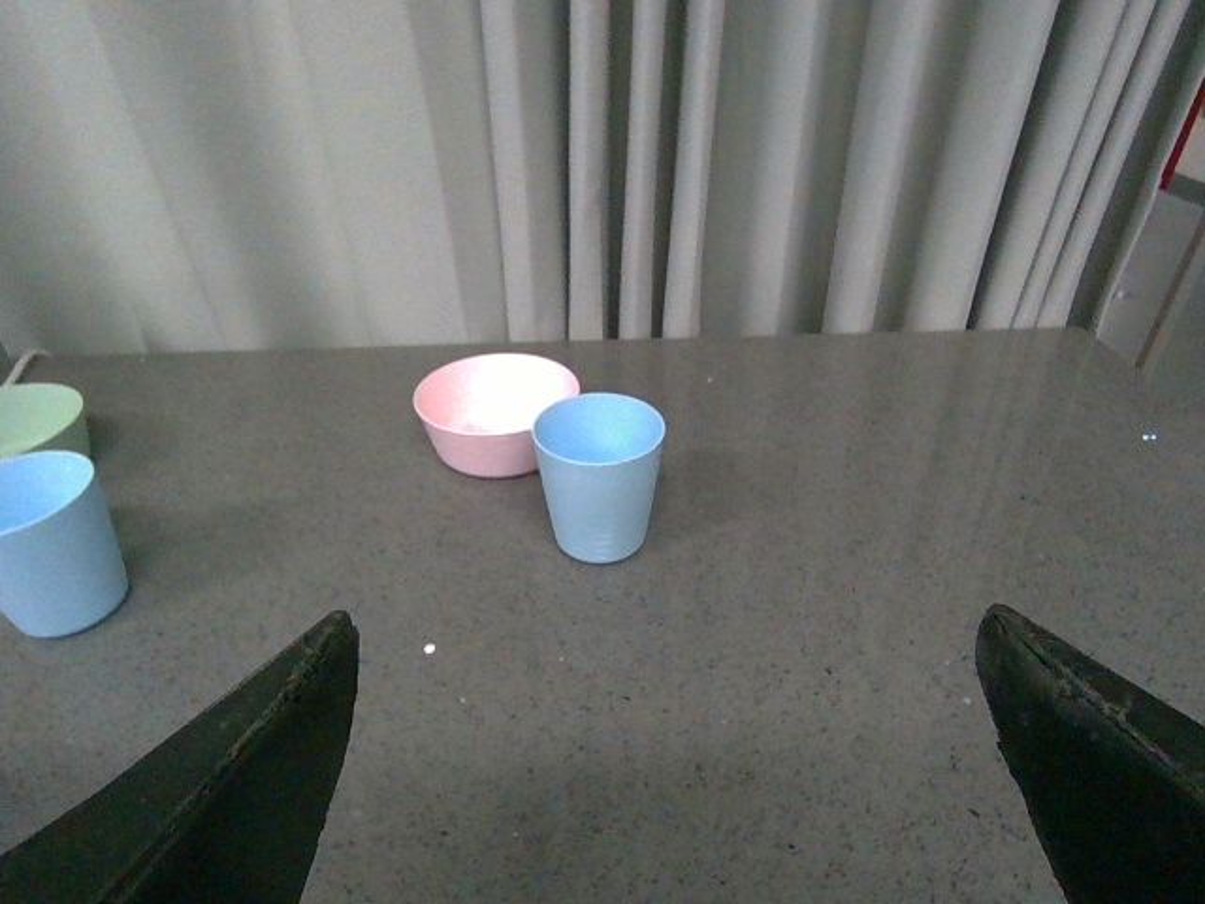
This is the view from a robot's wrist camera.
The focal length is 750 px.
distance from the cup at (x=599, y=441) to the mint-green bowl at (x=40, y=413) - 42.4 cm
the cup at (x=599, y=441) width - 6.3 cm
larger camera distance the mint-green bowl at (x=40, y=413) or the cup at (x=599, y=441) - The mint-green bowl
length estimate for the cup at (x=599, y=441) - 10.2 cm
